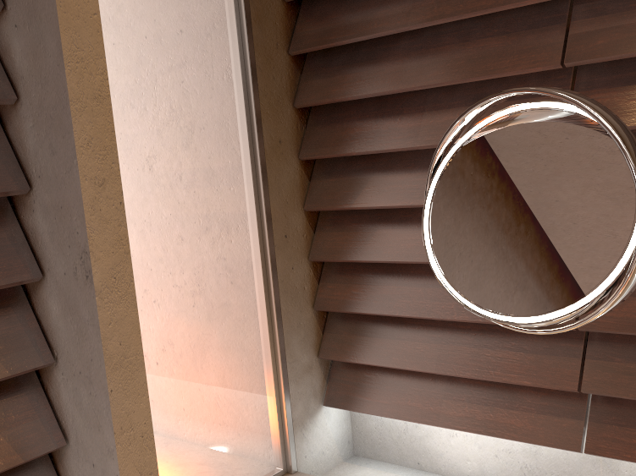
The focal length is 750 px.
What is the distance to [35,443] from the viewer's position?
62.4 inches

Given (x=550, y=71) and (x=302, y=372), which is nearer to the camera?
(x=550, y=71)

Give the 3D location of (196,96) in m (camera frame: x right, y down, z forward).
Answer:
(-0.39, -0.46, 2.42)

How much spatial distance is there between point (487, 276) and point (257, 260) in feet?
6.87

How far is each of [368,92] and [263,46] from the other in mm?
413

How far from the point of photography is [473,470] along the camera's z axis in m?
2.71

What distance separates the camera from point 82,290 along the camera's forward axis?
1519 millimetres

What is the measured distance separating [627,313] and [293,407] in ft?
3.94

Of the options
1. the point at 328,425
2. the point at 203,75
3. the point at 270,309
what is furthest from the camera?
the point at 328,425

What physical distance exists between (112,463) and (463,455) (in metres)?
1.55

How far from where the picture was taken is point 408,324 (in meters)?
2.67

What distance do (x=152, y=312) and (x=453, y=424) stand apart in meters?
1.07

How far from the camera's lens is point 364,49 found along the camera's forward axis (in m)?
2.63

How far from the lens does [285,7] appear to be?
272cm

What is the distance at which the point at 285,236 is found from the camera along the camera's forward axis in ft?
8.92

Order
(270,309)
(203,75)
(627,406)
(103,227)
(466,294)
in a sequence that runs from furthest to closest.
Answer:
(270,309) → (203,75) → (627,406) → (103,227) → (466,294)

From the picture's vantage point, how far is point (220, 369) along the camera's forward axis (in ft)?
8.20

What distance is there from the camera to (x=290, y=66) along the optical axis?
274 centimetres

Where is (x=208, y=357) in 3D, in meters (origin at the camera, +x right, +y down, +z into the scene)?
(-0.36, 0.39, 2.46)

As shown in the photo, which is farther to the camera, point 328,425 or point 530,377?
point 328,425

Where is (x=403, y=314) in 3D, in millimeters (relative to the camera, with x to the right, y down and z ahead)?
(292, 264, 2583)

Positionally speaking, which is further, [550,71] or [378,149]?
[378,149]

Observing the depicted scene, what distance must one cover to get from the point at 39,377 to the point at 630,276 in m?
1.47
